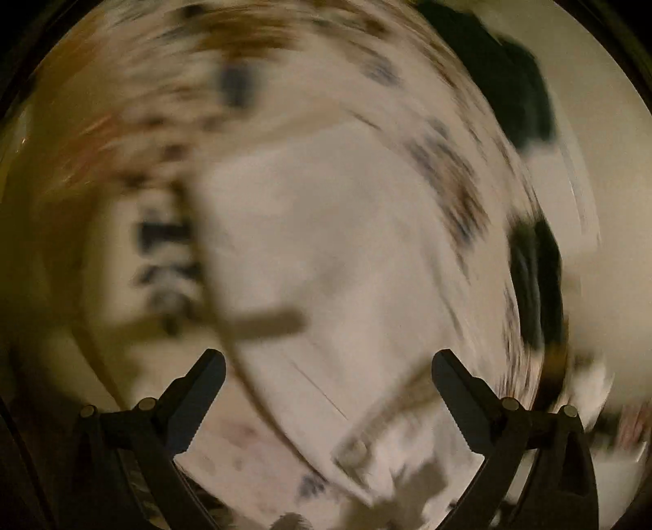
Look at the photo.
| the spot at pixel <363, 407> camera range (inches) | 8.2 |
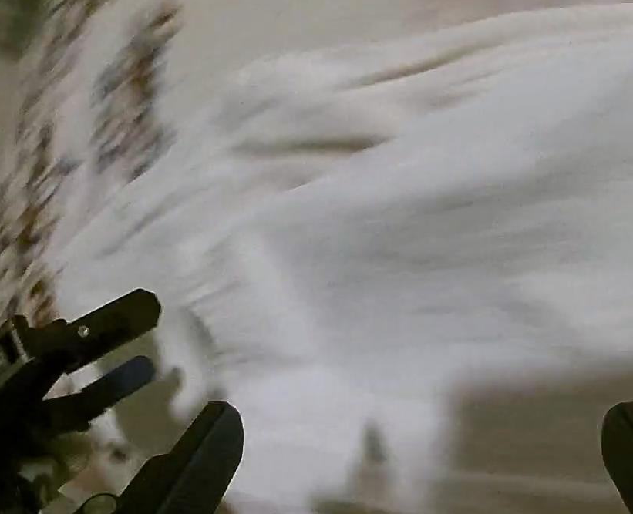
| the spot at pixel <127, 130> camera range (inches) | 18.5 |
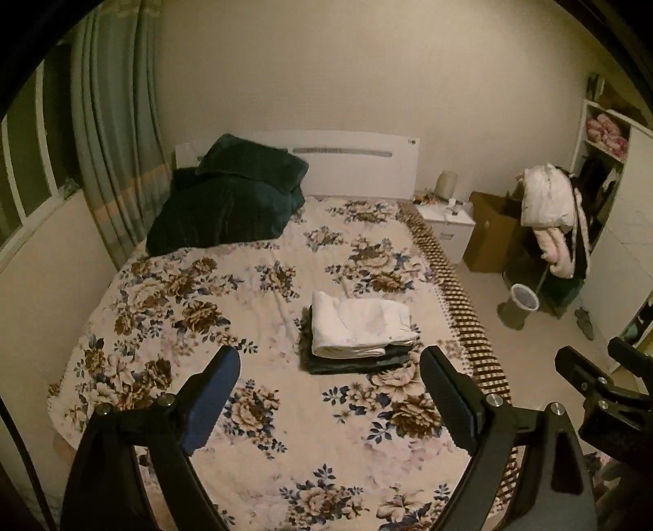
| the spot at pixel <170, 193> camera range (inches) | 64.5 |
